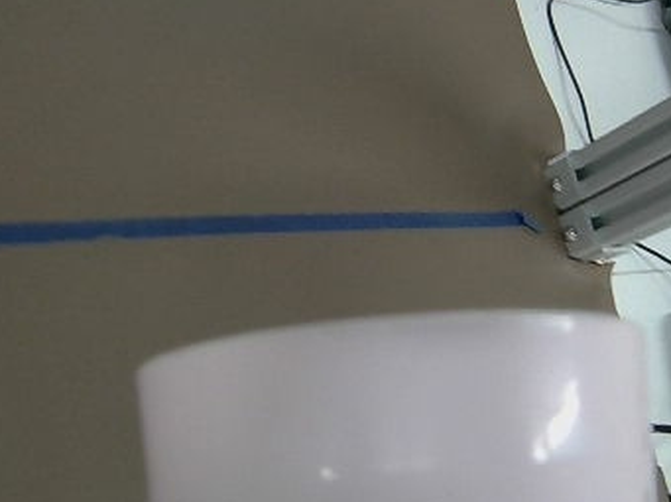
**Which of the two, the spot at (x=91, y=463) or the spot at (x=370, y=63), is further from the camera?**
the spot at (x=370, y=63)

**Seen from the camera, which is farther off, the spot at (x=567, y=376) or the spot at (x=34, y=52)?**
the spot at (x=34, y=52)

**what is distance between the spot at (x=567, y=376) and the spot at (x=329, y=349)
Give it in centimetres.**
roughly 2 cm

**depth of the spot at (x=201, y=150) relative to the spot at (x=160, y=378), how much more
Give it in centimetres.**
roughly 34 cm

**Tell me the distance from the camera to the spot at (x=329, y=349). Give it in centimetres.**
roughly 9 cm

**Estimate, in the real 3D scene, the distance from the spot at (x=34, y=52) to the spot at (x=160, y=378). Give it in centimetres.**
roughly 35 cm

**Measure the straight-line distance from the spot at (x=201, y=150) to the spot at (x=91, y=463). Give it in centimetres.**
roughly 16 cm

